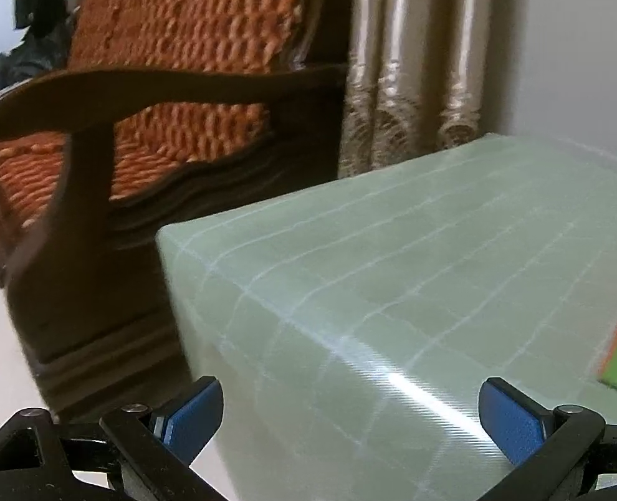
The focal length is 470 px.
From the camera, how far is the point at <19, 110>, in millimetres? No need to be exact. Write numbers in words. four hundred forty-three millimetres
If you measured straight from the point at <208, 364> to the point at <275, 47> with a ruler, what would you get, in millimetres? No need to be exact. Write numbers in words. six hundred forty-nine millimetres
Tell me which of the point at <275, 47> and the point at <567, 24> is more distant from the lens. the point at <275, 47>
If you measured straight from the point at <230, 15> to the point at <567, 24> with a ruler, what would you get, in millimetres? No need to be exact. Write numbers in words. six hundred sixty-one millimetres
From where the camera is, is the point at <182, 322> the more distant one compared to the point at <230, 15>? Reply YES or NO. NO
How far back from the lens is the point at <208, 364>, in millimetres? No need to be exact. Write numbers in words. three hundred seventeen millimetres
